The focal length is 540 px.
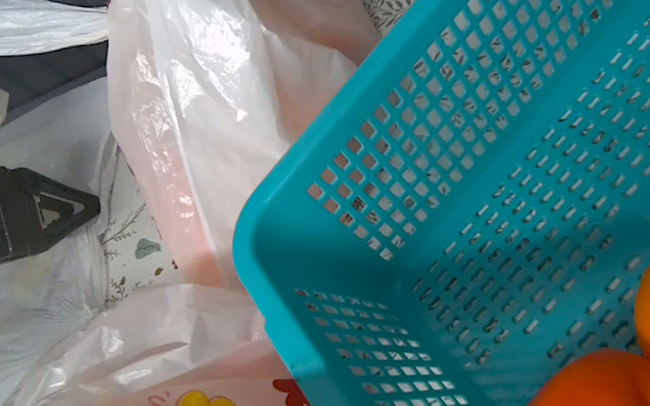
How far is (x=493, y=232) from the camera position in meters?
0.320

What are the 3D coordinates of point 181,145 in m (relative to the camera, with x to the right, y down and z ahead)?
(-0.075, -0.027, 0.316)

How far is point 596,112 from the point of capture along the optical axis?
0.313 m

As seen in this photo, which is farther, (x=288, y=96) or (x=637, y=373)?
(x=288, y=96)

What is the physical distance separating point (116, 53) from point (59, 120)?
1.237ft

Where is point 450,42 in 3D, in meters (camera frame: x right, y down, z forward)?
(0.070, -0.081, 0.296)

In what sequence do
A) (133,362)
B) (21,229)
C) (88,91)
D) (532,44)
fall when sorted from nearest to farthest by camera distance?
(133,362) < (532,44) < (21,229) < (88,91)

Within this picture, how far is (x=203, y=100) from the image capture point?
0.310 meters

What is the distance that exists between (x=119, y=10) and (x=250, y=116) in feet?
0.287

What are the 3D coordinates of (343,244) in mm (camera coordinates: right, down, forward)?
(12, 23, 316)

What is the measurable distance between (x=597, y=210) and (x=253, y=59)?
8.03 inches

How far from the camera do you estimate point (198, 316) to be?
0.275 m

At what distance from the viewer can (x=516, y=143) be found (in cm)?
33.2

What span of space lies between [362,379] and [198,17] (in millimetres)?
190

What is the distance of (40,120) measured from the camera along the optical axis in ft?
2.255

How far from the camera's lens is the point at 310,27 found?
1.199ft

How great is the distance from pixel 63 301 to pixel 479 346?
39.4 cm

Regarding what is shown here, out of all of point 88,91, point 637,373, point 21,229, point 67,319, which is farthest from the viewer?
point 88,91

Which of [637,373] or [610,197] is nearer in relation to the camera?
[637,373]

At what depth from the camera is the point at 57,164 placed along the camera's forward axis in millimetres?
632

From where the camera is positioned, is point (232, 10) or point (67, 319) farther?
point (67, 319)

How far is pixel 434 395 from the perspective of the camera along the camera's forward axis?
260 millimetres

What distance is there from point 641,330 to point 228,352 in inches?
7.53
